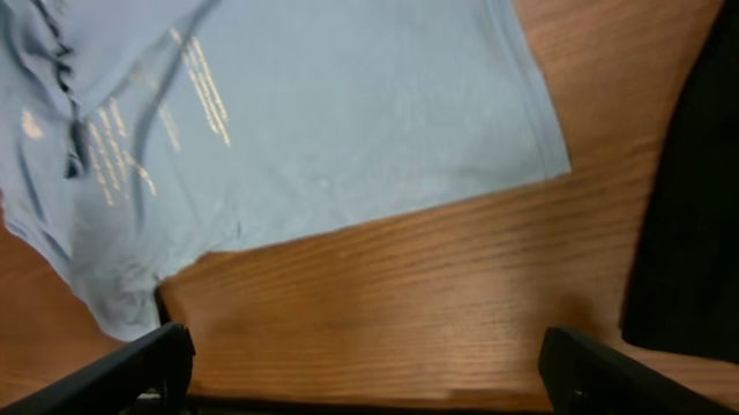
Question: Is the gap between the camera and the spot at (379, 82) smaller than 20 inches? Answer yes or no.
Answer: yes

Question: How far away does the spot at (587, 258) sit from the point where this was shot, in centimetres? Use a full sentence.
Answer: The distance between the lens and the spot at (587, 258) is 25.8 centimetres.

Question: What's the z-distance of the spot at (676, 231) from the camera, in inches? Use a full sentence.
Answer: Seen from the camera, the spot at (676, 231) lies at a depth of 9.0 inches.

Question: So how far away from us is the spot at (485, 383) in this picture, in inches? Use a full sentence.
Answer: The camera is separated from the spot at (485, 383) by 12.4 inches.

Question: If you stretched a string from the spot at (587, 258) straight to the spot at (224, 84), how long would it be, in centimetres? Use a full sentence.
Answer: The Euclidean distance from the spot at (587, 258) to the spot at (224, 84) measures 32.1 centimetres.

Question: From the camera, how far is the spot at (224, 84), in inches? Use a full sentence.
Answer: In this image, the depth of the spot at (224, 84) is roughly 13.0 inches.

